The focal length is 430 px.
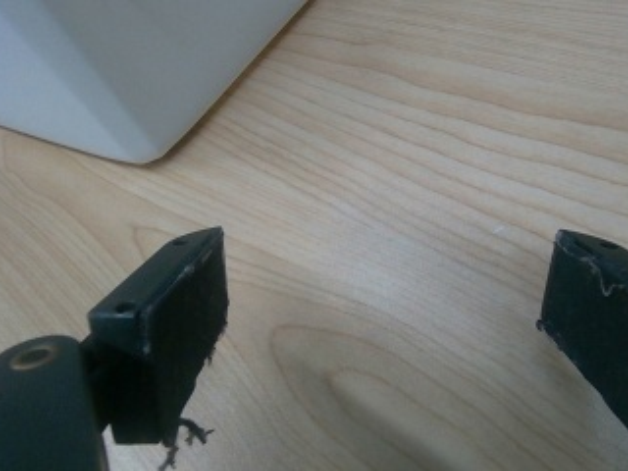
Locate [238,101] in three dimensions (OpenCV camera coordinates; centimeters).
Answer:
(-3.4, -6.1, 19.5)

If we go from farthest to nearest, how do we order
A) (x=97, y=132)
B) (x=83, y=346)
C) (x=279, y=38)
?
1. (x=279, y=38)
2. (x=97, y=132)
3. (x=83, y=346)

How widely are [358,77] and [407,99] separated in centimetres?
2.8

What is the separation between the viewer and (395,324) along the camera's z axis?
0.116 meters

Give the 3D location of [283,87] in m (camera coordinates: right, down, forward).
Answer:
(-0.013, -0.066, 0.192)

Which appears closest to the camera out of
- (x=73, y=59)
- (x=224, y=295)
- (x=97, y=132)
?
(x=224, y=295)

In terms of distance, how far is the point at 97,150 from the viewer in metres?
0.184

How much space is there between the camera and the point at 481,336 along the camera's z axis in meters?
0.107

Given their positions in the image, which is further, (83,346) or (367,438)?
(367,438)

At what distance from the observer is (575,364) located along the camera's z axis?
0.090m

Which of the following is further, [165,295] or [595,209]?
[595,209]

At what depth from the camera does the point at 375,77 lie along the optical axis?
0.179 metres

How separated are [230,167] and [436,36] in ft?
0.353

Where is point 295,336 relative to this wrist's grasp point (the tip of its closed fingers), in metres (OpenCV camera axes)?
(-0.022, 0.020, 0.010)

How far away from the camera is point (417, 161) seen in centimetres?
14.6

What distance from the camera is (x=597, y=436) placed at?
0.089 metres

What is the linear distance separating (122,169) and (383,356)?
5.51 inches

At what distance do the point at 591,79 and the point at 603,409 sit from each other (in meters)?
0.116

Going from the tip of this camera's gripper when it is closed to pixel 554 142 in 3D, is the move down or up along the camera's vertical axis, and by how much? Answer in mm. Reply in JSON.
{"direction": "up", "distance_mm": 39}

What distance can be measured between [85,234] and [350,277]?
0.110 m

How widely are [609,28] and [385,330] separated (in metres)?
0.150

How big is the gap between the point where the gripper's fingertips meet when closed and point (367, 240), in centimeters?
2.3

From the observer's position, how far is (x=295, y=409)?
0.110 metres

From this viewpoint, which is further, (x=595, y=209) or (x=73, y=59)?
(x=73, y=59)

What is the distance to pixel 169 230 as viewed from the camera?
0.526 ft

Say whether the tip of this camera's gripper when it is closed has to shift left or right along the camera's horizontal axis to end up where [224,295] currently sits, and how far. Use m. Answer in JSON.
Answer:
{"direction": "left", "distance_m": 0.037}

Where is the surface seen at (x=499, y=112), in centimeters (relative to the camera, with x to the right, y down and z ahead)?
(6.7, -4.4, 14.9)
